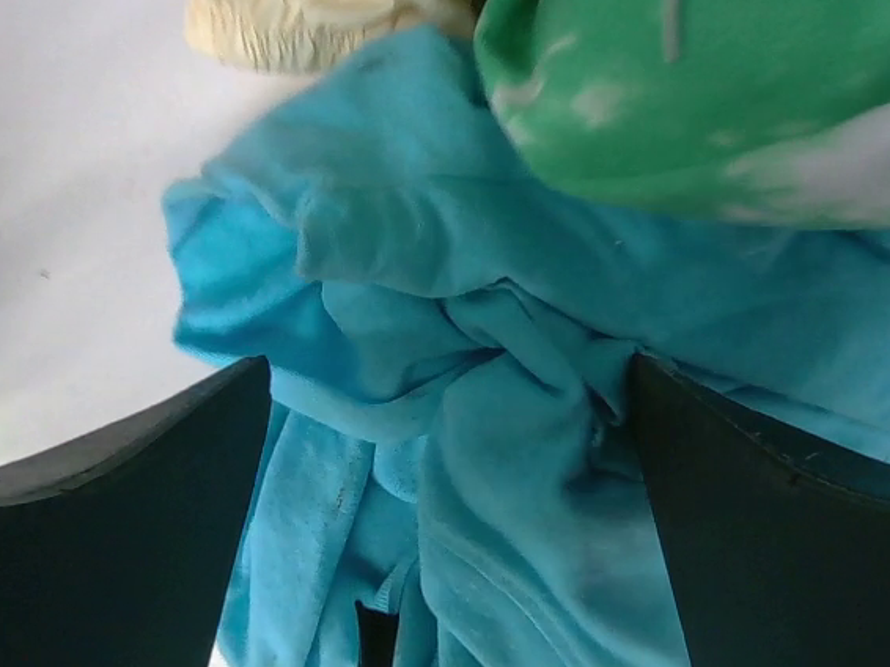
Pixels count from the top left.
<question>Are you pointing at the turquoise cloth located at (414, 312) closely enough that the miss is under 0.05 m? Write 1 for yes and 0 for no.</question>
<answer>1</answer>
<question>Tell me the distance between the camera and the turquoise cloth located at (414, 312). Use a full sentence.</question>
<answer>The camera is 0.138 m from the turquoise cloth located at (414, 312).</answer>
